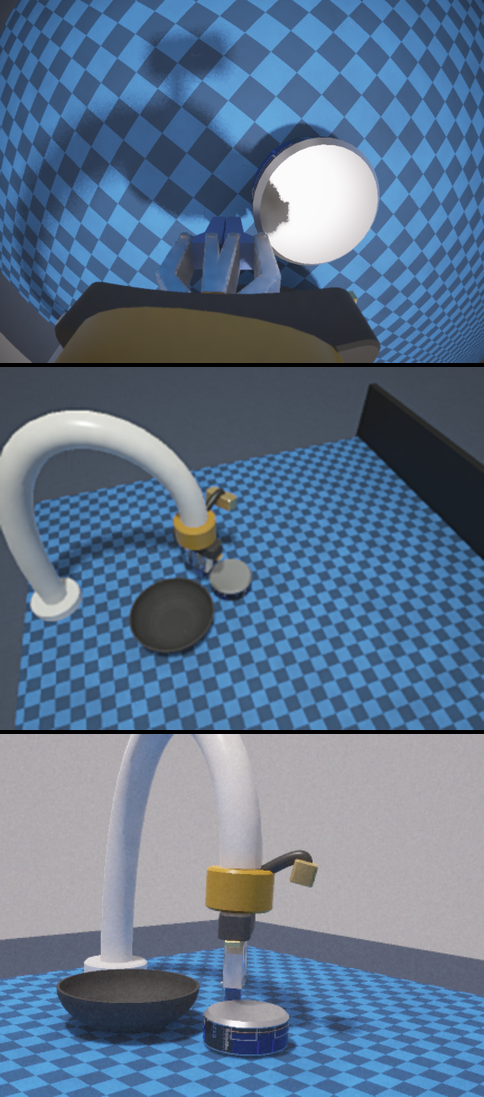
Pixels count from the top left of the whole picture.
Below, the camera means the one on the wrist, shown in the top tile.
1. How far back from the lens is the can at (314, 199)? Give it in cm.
Looks like 12.8 cm.
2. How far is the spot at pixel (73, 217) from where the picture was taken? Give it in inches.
6.8 in from the camera.
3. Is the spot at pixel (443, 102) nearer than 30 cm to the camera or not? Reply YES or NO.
YES
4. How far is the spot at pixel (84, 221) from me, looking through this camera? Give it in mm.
The camera is 172 mm from the spot at pixel (84, 221).
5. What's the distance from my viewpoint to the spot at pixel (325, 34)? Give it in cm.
The spot at pixel (325, 34) sits about 13.6 cm away.
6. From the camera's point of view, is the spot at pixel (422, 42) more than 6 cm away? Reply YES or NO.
YES
